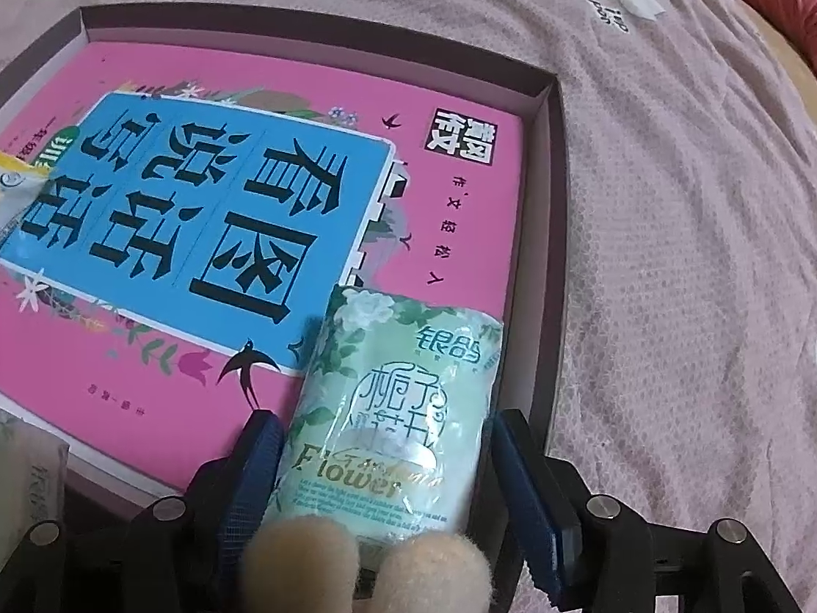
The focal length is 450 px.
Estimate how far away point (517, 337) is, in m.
0.146
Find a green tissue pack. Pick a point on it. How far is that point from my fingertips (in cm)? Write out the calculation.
Where the fingertips would meet: pixel (394, 427), depth ≈ 12.9 cm
Green tissue pack: pixel (392, 423), depth ≈ 10.8 cm
Ahead = object depth - fingertip depth = 10.8 - 12.9 = -2.1 cm
Right of the fingertips ≈ -0.1 cm
Down from the fingertips ≈ -0.7 cm
Straight-line distance = √(ahead² + right² + down²) = √((-2.1)² + (-0.1)² + (-0.7)²) = 2.2 cm
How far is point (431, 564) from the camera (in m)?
0.068
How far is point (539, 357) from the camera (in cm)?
13.0
